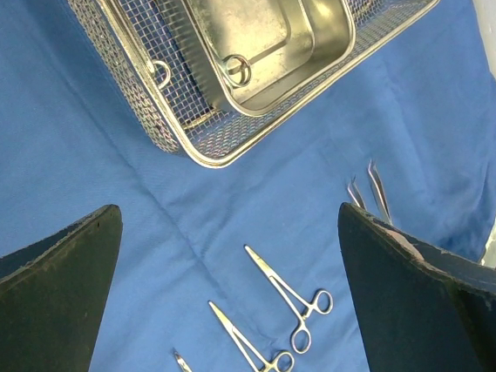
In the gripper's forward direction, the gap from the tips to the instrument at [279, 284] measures six centimetres.
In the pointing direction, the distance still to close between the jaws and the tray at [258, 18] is twenty-three centimetres.
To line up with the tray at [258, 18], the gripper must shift right.
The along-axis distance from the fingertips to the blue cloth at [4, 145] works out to eight centimetres.
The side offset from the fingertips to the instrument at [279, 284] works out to five centimetres to the right.
